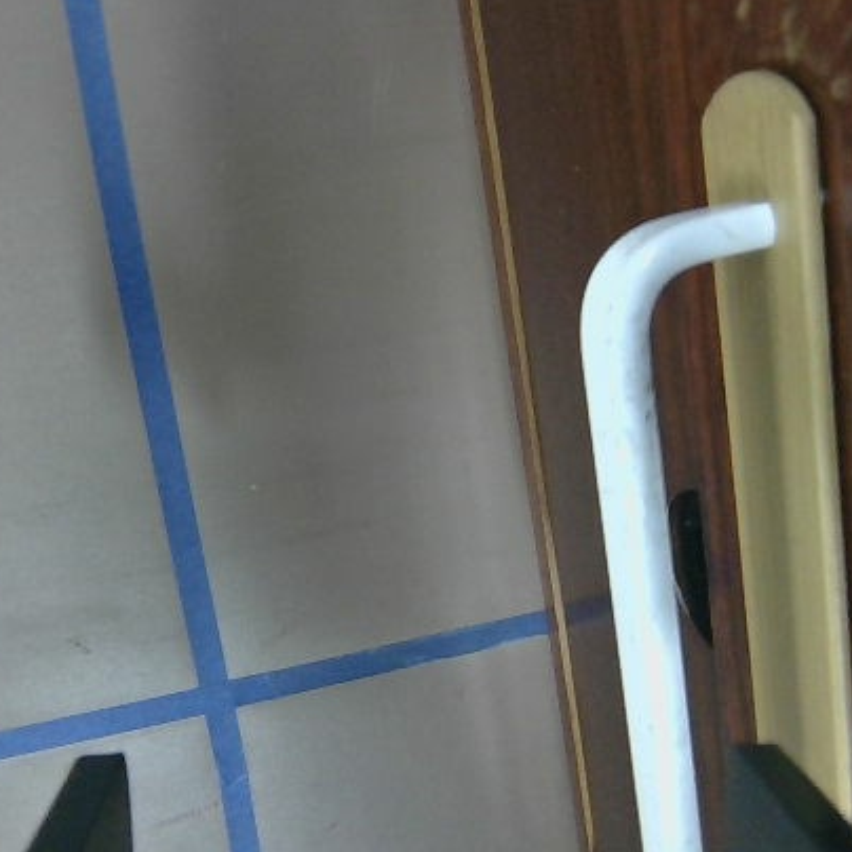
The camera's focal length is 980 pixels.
alignment offset from the gripper's centerline to the white bent-rod handle at (625, 545)	Right by 3.7 centimeters, then up by 3.4 centimeters.
the white bent-rod handle at (625, 545) forward distance from tips along the gripper's pointing direction	1.5 centimeters.
